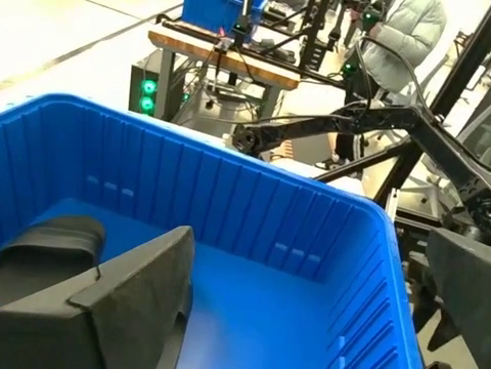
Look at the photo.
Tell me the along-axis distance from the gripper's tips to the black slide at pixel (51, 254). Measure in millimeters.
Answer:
266
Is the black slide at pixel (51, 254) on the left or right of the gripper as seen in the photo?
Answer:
left
